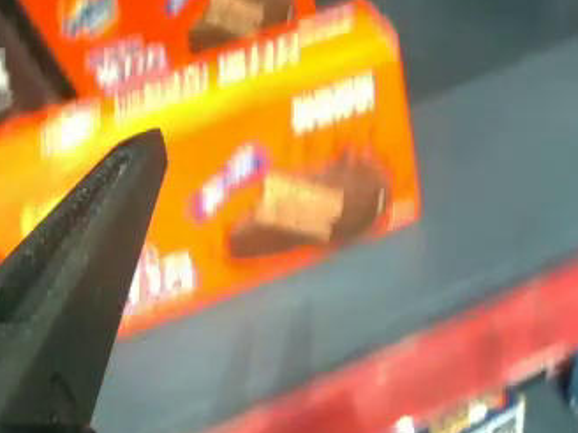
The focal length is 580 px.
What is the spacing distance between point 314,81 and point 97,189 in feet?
0.43

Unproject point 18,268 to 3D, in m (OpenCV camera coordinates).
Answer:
(-0.038, 0.007, 0.087)

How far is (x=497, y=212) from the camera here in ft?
0.92

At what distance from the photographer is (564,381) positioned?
60.2cm

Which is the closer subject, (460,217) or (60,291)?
(60,291)

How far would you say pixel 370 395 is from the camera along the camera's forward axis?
25.0 cm

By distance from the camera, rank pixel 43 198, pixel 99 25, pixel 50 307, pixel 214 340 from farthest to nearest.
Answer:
pixel 99 25, pixel 214 340, pixel 43 198, pixel 50 307

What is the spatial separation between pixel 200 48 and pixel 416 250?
22.2 cm

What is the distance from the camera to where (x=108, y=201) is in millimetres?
100

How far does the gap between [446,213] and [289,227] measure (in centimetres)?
8.1

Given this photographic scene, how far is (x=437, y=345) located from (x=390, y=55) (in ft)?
0.41

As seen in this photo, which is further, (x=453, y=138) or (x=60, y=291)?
(x=453, y=138)

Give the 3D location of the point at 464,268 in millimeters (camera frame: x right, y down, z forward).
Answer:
(82, 24, 264)

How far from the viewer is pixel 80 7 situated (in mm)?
363

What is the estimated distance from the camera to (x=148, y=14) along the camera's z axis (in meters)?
0.38

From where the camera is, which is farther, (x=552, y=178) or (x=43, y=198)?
(x=552, y=178)

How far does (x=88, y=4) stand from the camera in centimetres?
36.3

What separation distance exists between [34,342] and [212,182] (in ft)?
0.54

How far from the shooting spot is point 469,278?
260mm

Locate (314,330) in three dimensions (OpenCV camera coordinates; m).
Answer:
(0.013, 0.051, 0.264)

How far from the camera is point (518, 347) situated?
25.7 cm

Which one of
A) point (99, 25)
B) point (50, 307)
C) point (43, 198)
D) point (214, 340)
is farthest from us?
point (99, 25)
